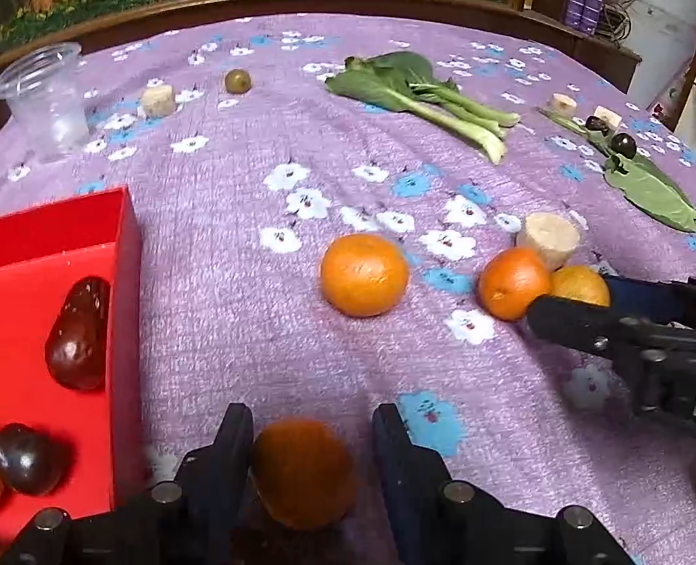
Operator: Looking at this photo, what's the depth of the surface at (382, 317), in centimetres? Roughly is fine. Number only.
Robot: 17
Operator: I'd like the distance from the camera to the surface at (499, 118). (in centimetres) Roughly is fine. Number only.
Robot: 31
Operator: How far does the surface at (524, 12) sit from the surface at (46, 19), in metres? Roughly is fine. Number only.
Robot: 1.60
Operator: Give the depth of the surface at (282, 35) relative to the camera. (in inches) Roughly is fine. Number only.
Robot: 18
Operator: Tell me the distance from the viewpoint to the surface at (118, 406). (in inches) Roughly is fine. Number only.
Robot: 4
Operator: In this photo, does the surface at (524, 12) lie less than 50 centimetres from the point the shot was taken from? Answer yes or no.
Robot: no
